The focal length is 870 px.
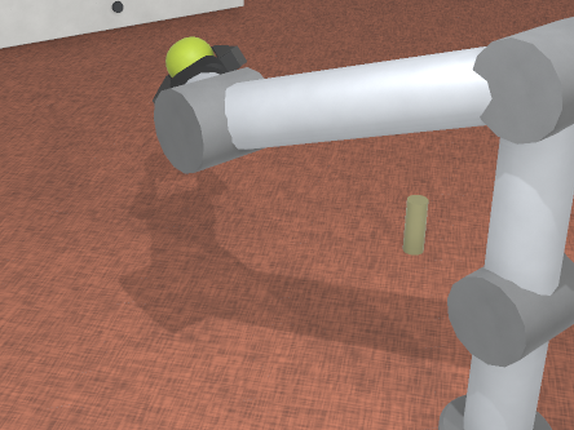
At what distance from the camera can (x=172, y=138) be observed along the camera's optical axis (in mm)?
823

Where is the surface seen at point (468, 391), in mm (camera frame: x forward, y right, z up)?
(847, 172, -168)

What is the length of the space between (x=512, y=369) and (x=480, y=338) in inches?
1.72

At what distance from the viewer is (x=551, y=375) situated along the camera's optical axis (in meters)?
0.994

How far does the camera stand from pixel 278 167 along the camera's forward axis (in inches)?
56.31

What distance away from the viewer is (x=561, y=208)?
71.8cm

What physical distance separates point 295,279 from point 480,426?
1.211ft

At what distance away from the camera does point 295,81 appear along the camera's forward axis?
770mm

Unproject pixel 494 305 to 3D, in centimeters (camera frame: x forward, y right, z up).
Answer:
(75.5, 17.7, -7.7)

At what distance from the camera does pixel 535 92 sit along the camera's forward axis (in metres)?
0.650

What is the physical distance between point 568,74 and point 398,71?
141mm

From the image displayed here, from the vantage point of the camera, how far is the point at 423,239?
1.198m

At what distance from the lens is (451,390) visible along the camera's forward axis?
38.11 inches
